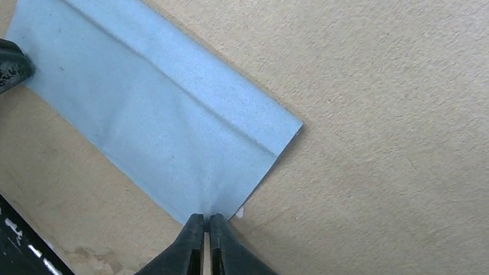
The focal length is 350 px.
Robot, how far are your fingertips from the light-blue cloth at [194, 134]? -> approx. 0.037 meters
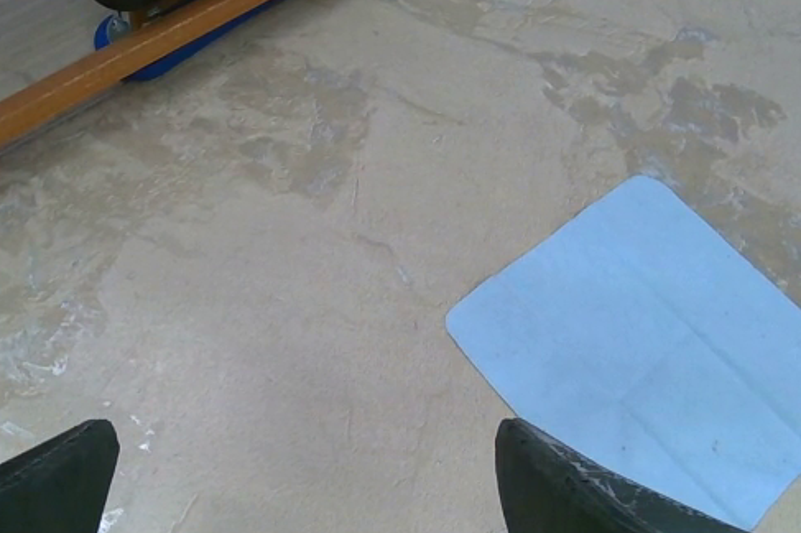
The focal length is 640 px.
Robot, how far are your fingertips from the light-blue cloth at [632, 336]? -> approx. 0.178 meters
